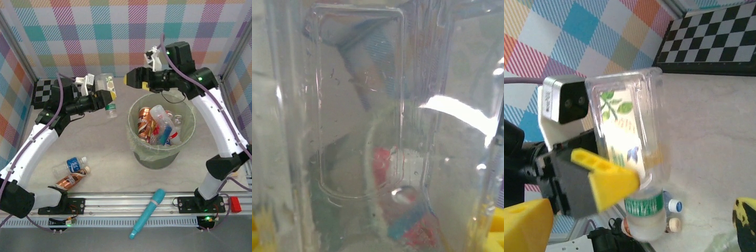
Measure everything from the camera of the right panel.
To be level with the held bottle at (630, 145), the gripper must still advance 0.076 m.
